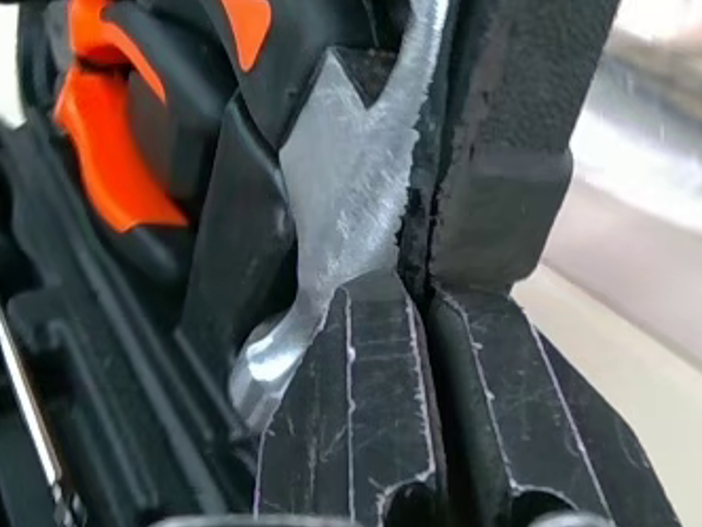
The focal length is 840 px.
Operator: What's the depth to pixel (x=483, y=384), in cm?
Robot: Approximately 7 cm.
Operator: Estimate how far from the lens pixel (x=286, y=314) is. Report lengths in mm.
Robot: Approximately 141 mm.
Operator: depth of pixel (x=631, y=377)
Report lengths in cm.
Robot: Approximately 22 cm.
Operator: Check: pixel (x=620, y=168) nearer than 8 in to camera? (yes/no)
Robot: No.
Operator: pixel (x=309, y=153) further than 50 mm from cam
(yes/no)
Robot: Yes.
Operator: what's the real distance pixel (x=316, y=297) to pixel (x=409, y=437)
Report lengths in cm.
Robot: Approximately 6 cm.
